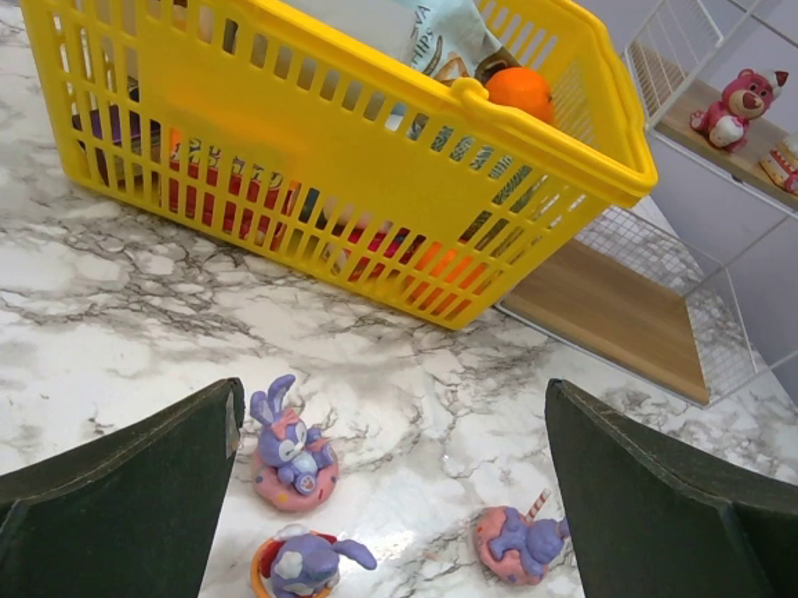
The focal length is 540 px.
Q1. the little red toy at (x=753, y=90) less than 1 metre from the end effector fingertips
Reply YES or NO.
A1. YES

